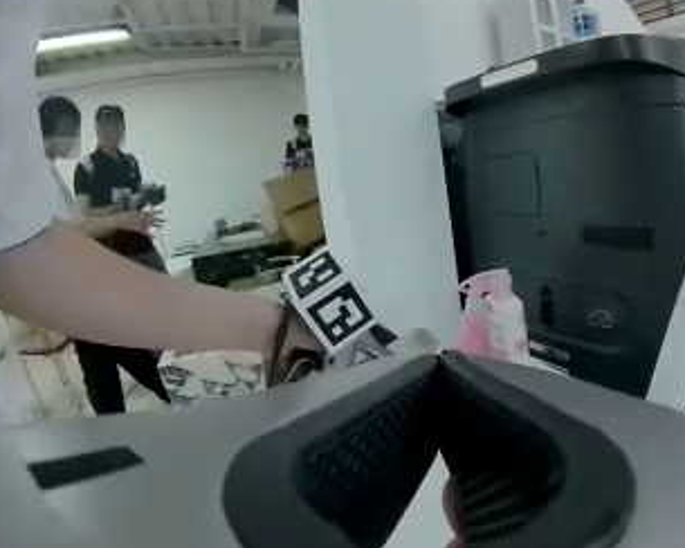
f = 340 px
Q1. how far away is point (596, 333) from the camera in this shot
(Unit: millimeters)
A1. About 514 mm.

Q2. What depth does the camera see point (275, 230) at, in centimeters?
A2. I'd say 211.3 cm.

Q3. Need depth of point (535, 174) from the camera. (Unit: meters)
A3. It's 0.526 m away.

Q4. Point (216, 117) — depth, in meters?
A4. Roughly 3.516 m.

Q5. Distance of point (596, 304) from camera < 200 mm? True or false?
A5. False

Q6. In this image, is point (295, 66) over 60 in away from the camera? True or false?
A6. True

